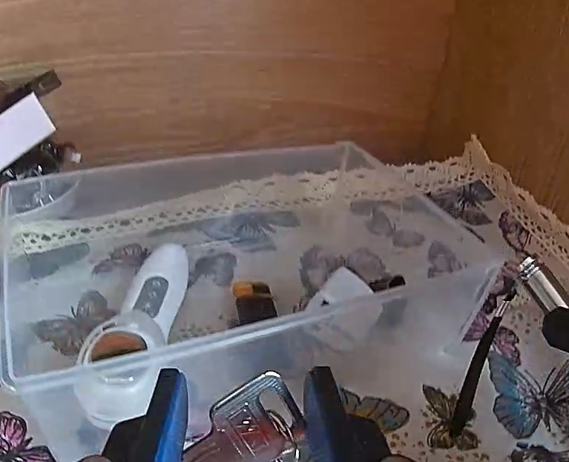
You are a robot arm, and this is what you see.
### Distance of the surface at 222,451 from the lens, in cm? Number only.
11.9

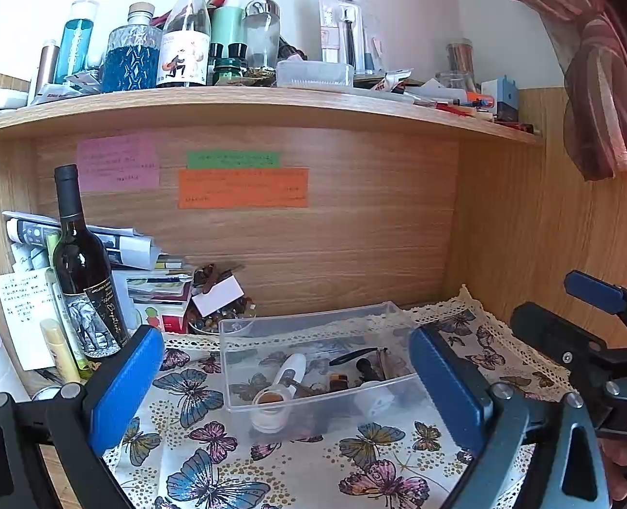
### Distance of the surface at 345,242 from the lens, in cm? Number only.
52.6

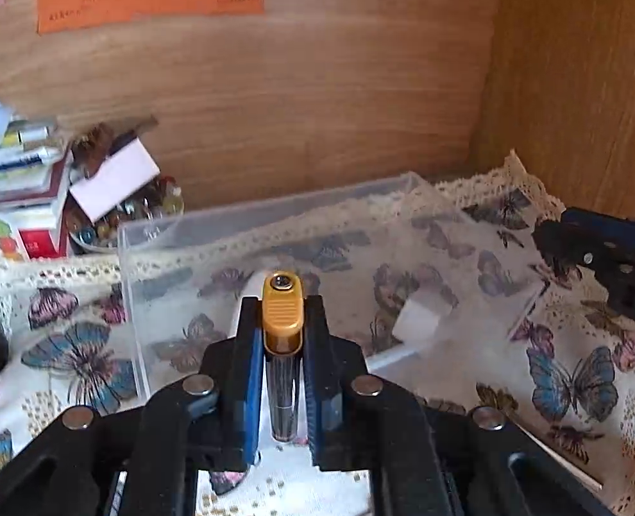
### Distance of the surface at 306,221 from the lens, in cm? Number only.
37.0

